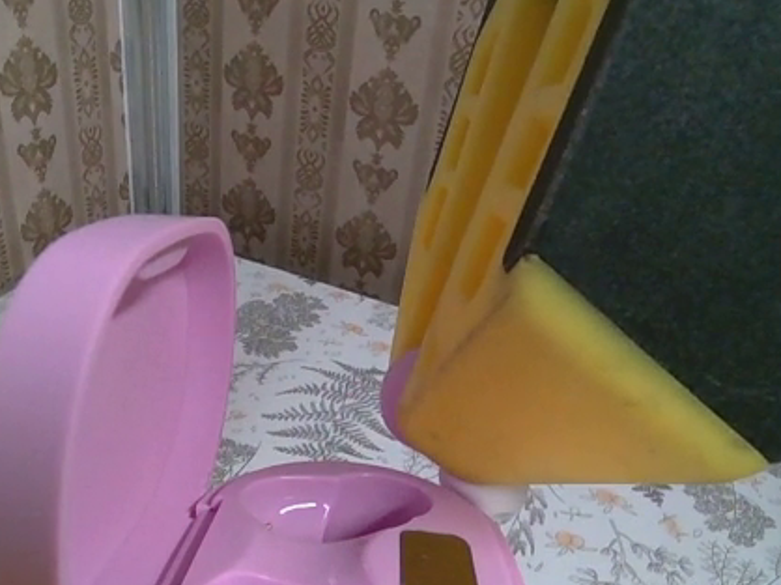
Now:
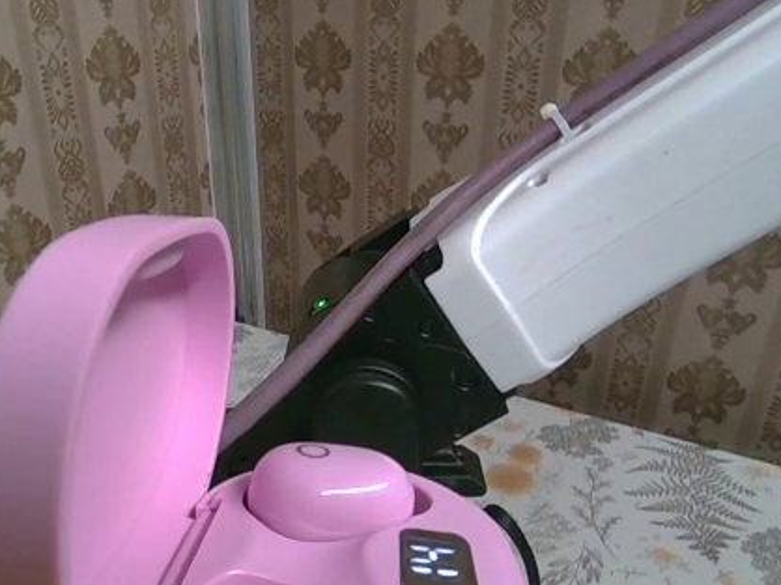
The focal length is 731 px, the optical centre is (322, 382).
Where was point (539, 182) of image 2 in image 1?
moved
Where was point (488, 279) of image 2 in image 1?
hidden
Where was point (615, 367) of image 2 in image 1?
hidden
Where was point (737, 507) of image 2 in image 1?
hidden
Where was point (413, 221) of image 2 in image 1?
moved
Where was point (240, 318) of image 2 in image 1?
hidden
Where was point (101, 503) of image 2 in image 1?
moved
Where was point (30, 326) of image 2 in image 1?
on the gripper
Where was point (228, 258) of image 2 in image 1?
moved
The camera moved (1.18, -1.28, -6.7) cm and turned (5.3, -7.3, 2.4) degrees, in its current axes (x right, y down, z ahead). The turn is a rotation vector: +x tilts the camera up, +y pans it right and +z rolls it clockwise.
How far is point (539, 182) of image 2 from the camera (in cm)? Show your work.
Same point in image 1: it moved, so can't triangulate
Estimated depth ≈ 21.5 cm
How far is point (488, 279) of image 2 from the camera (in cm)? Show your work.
Same point in image 1: hidden, so can't triangulate
Estimated depth ≈ 21.4 cm
